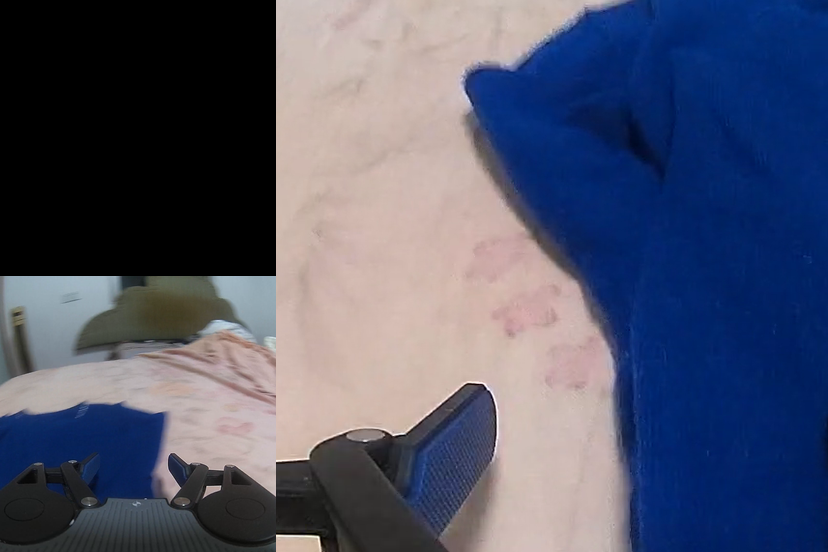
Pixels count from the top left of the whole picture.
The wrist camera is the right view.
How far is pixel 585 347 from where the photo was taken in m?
0.202

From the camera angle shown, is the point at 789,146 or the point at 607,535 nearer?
the point at 607,535

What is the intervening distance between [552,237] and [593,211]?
0.020 m

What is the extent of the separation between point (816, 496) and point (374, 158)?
0.226 metres

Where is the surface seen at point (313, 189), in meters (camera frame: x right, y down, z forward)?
(-0.105, -0.036, 0.301)

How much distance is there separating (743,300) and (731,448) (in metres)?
0.039

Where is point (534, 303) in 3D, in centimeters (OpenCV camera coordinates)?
(-0.5, 0.8, 21.9)

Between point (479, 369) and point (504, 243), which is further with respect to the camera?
point (504, 243)

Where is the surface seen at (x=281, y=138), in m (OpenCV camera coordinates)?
(-0.137, -0.066, 0.342)

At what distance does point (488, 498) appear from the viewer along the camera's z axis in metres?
0.182

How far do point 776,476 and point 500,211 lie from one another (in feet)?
0.450

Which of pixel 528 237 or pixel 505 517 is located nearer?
pixel 505 517

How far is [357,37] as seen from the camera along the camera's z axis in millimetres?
388

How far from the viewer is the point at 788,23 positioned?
22.0cm

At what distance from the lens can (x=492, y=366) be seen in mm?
209

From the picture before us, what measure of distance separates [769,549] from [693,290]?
71mm

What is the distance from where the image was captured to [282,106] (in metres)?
0.366

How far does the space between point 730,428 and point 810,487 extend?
23 millimetres

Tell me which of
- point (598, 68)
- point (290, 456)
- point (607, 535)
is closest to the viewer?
point (607, 535)

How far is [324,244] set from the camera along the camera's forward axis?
0.273 m

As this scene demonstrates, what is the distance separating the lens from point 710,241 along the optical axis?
18.9cm

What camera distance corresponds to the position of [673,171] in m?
0.205

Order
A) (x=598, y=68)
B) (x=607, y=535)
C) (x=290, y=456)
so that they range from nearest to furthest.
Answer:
(x=607, y=535), (x=290, y=456), (x=598, y=68)
